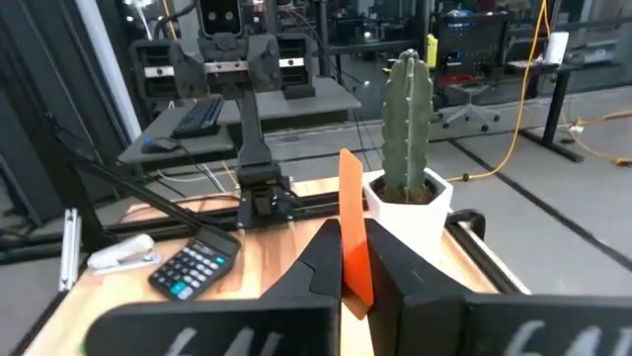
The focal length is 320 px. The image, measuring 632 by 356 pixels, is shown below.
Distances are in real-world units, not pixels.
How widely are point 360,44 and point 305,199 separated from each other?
3040mm

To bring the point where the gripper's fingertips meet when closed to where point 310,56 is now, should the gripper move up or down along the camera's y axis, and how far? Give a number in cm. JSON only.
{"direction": "up", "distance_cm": 16.0}

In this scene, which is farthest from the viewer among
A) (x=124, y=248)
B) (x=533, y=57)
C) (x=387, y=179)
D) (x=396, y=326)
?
(x=533, y=57)

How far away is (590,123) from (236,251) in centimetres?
409.9

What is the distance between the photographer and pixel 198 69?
0.336m

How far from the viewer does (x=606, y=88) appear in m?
3.993

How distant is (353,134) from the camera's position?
11.696 feet

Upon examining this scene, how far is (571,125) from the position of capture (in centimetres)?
318.9

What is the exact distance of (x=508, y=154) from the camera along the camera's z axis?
284.8 cm

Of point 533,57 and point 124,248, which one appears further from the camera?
point 533,57

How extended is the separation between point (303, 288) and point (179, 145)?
3.443 ft

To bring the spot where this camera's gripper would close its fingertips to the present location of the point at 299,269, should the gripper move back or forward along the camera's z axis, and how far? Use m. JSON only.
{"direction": "back", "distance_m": 0.039}

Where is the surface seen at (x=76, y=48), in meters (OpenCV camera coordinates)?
(-2.067, -1.078, 2.648)

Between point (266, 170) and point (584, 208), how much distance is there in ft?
7.550

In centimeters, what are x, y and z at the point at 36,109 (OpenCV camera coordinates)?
(-48.8, -11.6, 53.7)

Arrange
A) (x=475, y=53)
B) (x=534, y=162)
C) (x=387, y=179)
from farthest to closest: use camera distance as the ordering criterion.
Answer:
(x=534, y=162) → (x=475, y=53) → (x=387, y=179)

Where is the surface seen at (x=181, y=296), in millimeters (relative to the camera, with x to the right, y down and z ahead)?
(-233, 195, 522)

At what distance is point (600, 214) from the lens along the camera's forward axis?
1980 mm

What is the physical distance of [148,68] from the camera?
340 mm

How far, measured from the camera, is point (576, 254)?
169.2 centimetres

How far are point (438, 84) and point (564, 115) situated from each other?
7.270 feet

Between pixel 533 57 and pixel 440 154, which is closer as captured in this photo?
pixel 533 57

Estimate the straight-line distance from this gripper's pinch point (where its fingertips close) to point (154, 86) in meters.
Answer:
0.329

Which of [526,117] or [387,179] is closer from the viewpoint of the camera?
[387,179]

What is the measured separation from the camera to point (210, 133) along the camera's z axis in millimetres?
1084

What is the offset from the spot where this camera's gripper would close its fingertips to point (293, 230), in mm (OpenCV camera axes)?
(-72, 95, 574)

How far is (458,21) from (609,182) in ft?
5.322
